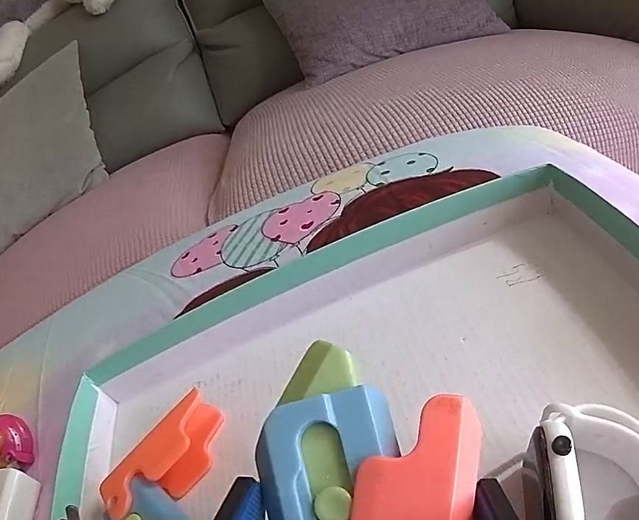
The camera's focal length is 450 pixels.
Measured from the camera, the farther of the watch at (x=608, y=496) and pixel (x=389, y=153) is pixel (x=389, y=153).
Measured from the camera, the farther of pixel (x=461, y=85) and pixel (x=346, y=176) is pixel (x=461, y=85).
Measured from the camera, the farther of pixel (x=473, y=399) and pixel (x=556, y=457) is pixel (x=473, y=399).
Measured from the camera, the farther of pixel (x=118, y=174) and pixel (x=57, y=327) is pixel (x=118, y=174).
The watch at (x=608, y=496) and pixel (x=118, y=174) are thirty-six inches apart.
